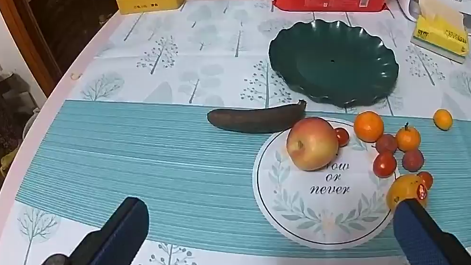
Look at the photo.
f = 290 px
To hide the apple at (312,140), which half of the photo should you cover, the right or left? Right.
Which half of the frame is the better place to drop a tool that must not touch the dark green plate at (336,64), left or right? Left.
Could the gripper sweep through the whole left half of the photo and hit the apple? No.
